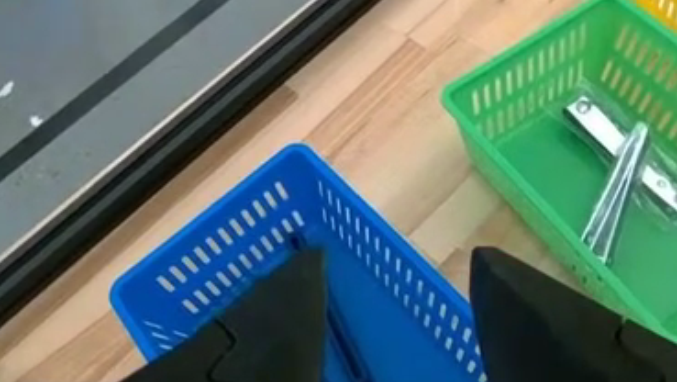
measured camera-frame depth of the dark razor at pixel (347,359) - 28.3 cm
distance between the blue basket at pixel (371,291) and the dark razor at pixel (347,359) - 3.6 cm
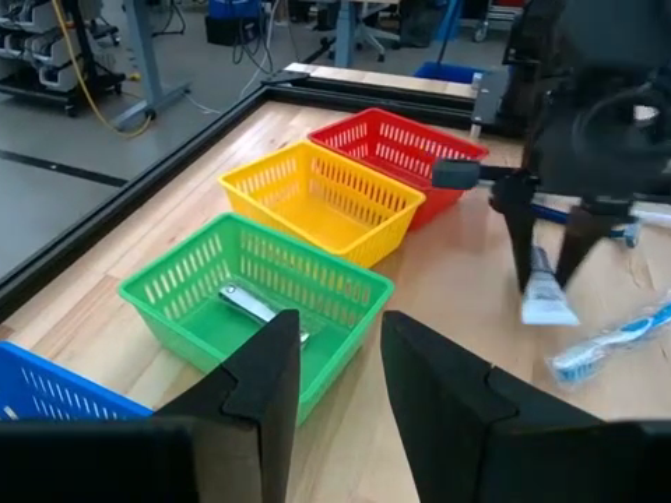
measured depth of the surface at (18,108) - 270.4 cm
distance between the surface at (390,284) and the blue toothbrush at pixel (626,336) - 18.8 cm
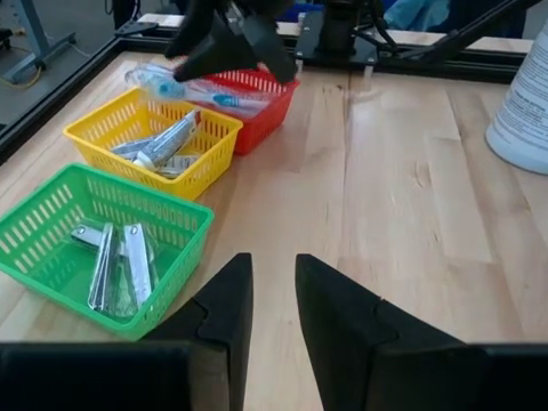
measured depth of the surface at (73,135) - 35.0 cm
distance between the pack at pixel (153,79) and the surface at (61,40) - 292.4 cm
